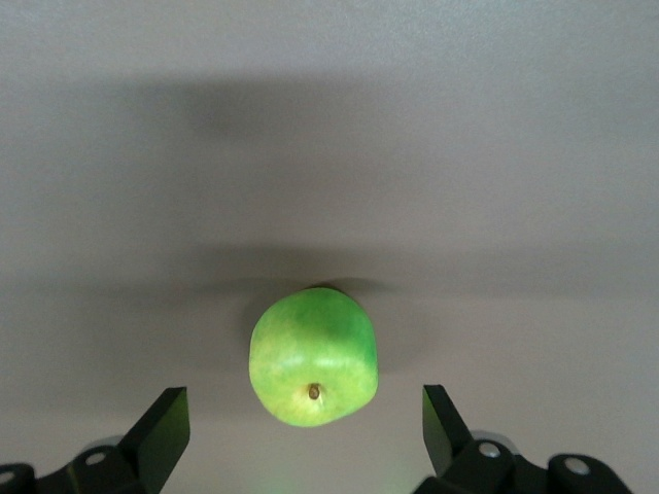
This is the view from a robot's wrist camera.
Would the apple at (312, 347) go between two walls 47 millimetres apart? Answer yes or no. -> No.
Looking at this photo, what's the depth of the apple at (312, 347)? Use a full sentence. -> The camera depth at the apple at (312, 347) is 216 millimetres.
